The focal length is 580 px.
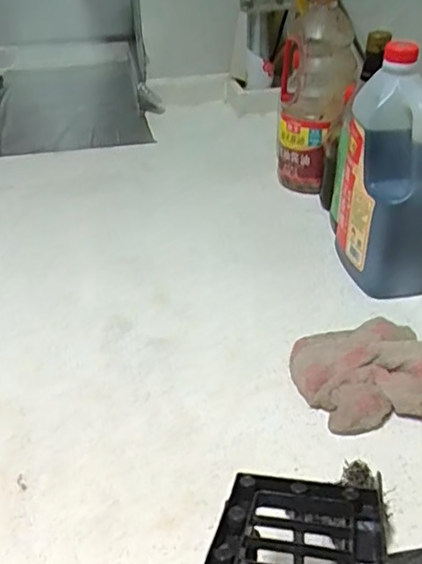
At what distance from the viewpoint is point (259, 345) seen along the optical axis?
0.613 meters

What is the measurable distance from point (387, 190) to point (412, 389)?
0.724 ft

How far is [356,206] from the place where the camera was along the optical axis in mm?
668

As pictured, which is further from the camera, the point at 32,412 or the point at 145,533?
the point at 32,412

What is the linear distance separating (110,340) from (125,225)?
9.79 inches

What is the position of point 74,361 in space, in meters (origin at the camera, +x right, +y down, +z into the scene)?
(-0.140, 0.081, 0.592)

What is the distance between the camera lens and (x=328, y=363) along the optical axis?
1.865 feet

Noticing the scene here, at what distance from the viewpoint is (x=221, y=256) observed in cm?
77.3

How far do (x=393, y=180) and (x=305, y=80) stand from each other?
306mm

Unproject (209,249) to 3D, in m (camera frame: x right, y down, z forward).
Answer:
(-0.003, -0.045, 0.796)

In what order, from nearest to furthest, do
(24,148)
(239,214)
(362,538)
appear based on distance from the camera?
1. (362,538)
2. (239,214)
3. (24,148)

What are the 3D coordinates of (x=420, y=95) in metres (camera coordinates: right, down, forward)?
(0.213, -0.190, 0.599)

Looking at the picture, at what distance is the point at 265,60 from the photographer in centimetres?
121.0

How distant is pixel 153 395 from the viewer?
55.6 cm

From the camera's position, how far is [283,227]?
84.5cm

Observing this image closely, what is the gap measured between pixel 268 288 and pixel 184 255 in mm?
131

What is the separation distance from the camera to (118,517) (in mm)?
456

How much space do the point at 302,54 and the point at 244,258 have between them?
310mm

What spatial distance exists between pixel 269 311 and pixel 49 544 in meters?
0.339

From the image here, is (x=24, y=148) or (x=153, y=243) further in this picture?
(x=24, y=148)

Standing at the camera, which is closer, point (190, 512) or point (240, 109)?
point (190, 512)

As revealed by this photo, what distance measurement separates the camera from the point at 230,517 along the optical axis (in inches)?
12.85

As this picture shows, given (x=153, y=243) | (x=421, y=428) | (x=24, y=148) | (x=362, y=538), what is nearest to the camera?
(x=362, y=538)
